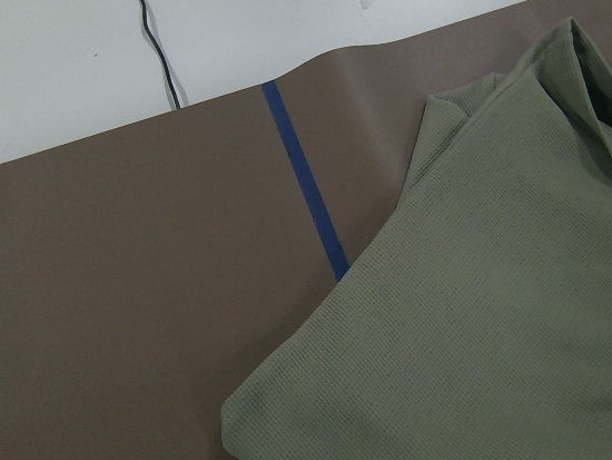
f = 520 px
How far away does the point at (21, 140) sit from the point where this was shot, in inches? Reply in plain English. From where the picture was taken, the point at (21, 140) is about 18.9 in away.
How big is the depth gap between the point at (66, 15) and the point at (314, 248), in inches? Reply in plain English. The extra depth of the point at (66, 15) over the point at (314, 248) is 8.6 in.
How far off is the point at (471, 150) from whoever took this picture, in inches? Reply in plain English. In camera coordinates, the point at (471, 150) has a depth of 13.1 in.
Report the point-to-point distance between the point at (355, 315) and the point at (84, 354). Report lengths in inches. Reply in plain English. The Euclidean distance from the point at (355, 315) to the point at (84, 354) measures 6.2 in.
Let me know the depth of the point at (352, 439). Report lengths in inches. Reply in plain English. From the lens, the point at (352, 439) is about 10.9 in away.
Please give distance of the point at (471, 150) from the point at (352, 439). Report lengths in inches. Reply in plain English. The Euclidean distance from the point at (471, 150) to the point at (352, 439) measures 7.5 in.
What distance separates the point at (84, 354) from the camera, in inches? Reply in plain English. The depth of the point at (84, 354) is 11.9 in.
